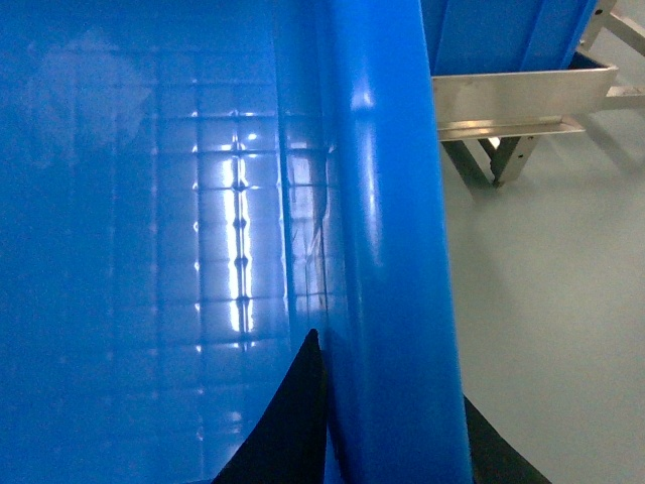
In terms of distance to the camera, between the metal rack bracket at column 514, row 95 and the spot at pixel column 112, row 22 the larger belongs to the metal rack bracket at column 514, row 95.
In this image, the depth of the spot at pixel column 95, row 435 is roughly 189 millimetres.
From the look of it, the spot at pixel column 18, row 355 is 193 millimetres from the camera.
In camera coordinates, the spot at pixel column 497, row 453 has a depth of 60 millimetres.
